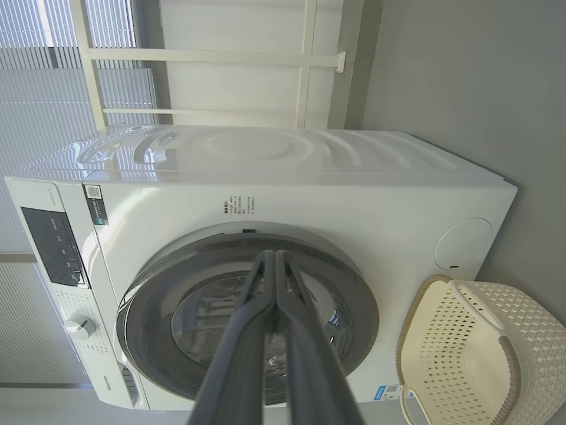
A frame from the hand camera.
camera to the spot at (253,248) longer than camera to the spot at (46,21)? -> No.
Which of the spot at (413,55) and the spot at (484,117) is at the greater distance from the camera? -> spot at (413,55)
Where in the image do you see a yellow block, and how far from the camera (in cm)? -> Yellow block not visible.
